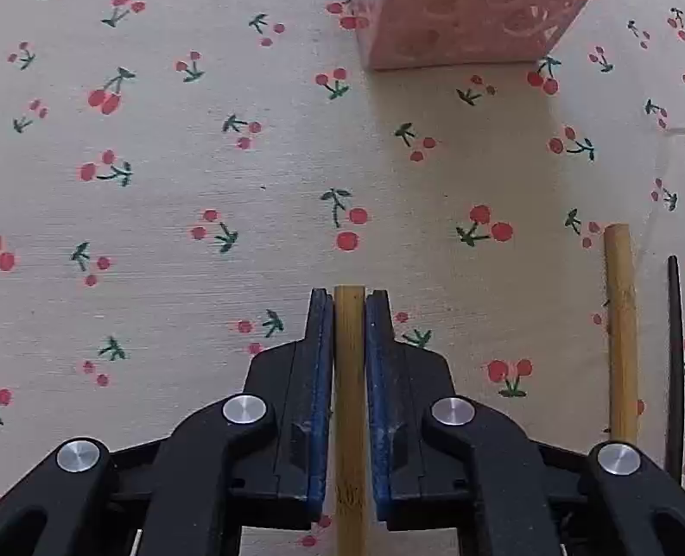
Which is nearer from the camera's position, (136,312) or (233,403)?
(233,403)

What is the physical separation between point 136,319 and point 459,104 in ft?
0.394

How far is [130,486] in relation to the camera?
2.90 inches

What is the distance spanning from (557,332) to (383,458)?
9.4 centimetres

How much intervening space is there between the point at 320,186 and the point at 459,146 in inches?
1.81

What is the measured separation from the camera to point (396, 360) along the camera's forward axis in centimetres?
9.7

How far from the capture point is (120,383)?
138mm

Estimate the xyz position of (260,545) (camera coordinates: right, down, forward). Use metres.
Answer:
(-0.022, 0.075, 0.133)

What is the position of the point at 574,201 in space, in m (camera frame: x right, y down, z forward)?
(0.075, -0.023, 0.160)

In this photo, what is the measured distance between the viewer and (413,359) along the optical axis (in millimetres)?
98

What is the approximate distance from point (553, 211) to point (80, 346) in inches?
5.82

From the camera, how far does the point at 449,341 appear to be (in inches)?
5.82

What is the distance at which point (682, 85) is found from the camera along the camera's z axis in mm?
175

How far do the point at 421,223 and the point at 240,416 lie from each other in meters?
0.090

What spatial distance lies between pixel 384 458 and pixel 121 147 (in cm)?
12.4

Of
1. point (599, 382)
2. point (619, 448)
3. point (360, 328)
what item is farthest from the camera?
point (599, 382)

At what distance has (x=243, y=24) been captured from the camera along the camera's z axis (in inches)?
6.46

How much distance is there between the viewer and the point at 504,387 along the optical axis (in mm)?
146

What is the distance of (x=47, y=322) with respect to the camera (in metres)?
0.139

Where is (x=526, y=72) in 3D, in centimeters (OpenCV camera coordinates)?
(6.5, -7.1, 16.9)

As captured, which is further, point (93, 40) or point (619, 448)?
point (93, 40)

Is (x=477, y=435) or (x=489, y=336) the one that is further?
(x=489, y=336)

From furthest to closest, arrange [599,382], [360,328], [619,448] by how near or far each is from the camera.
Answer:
[599,382]
[360,328]
[619,448]
